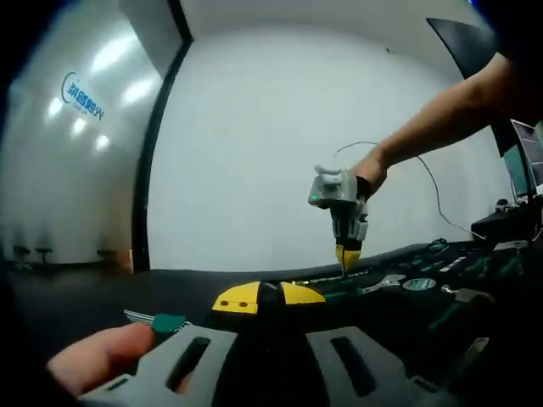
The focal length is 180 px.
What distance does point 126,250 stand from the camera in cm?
50.9

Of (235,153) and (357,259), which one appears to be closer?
(357,259)

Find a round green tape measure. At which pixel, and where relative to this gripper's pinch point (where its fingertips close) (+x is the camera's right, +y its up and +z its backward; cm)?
[418,283], offset (20.9, -6.5, -5.4)

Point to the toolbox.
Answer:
[424,301]

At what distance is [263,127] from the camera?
69.7 cm

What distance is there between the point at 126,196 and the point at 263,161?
0.578 m

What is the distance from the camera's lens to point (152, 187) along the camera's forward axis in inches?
25.27

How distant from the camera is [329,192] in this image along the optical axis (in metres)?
0.282

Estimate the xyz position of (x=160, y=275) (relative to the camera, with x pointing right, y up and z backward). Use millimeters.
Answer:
(-393, -246, -491)

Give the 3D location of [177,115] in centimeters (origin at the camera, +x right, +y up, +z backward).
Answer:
(-47.2, 42.4, -70.1)

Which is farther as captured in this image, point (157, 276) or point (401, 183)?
point (401, 183)

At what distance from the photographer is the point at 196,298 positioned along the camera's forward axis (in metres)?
0.301

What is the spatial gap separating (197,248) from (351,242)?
0.543 meters

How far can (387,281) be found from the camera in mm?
234

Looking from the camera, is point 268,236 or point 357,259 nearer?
point 357,259

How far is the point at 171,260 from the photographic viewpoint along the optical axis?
1.968 ft

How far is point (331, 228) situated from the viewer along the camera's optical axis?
643mm

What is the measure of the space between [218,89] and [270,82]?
0.847 ft

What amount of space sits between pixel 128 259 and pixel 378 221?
102.9 centimetres
